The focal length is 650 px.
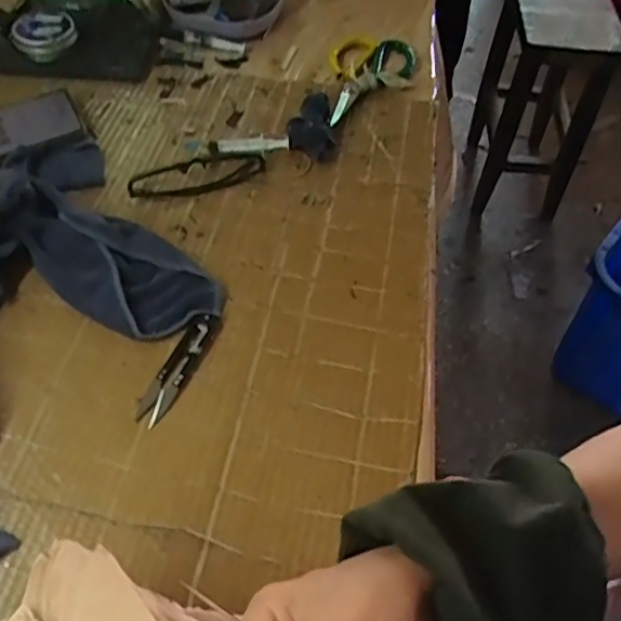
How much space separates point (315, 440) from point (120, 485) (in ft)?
0.470

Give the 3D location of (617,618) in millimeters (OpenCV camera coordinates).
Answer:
(159, 160, 339)

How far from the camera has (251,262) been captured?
59.2 cm

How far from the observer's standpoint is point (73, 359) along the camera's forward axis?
0.521 m

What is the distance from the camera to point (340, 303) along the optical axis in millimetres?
566

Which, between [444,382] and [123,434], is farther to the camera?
[444,382]

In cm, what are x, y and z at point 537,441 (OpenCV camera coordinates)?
(49.5, 28.7, 142.7)

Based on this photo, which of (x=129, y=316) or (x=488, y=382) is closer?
(x=129, y=316)

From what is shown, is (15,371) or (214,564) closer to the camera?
(214,564)

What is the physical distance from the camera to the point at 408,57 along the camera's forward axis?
80.0cm

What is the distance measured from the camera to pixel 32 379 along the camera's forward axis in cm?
50.9

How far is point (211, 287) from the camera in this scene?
1.840 feet

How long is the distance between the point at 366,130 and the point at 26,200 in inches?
13.88

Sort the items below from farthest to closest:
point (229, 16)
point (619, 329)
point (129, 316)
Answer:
point (619, 329) → point (229, 16) → point (129, 316)

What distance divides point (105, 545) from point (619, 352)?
1.090 meters

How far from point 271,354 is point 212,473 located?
10.9 centimetres

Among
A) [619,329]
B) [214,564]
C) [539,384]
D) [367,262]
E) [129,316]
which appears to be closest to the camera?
[214,564]

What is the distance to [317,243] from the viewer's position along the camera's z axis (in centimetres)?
60.7

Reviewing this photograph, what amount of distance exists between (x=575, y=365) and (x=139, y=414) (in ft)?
3.500

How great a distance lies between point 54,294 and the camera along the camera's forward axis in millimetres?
559

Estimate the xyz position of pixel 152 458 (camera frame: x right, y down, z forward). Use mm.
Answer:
(-116, 108, 479)

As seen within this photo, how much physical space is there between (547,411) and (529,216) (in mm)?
638

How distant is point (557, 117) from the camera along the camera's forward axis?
1.882 meters
